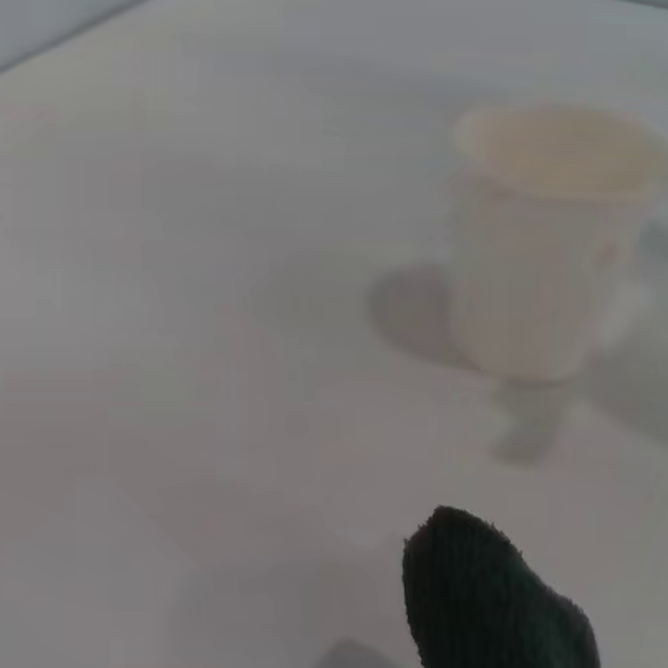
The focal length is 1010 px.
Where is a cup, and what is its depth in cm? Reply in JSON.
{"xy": [551, 241], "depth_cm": 31.4}
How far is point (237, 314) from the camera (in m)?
0.375
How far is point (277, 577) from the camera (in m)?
0.278
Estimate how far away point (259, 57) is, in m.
0.575
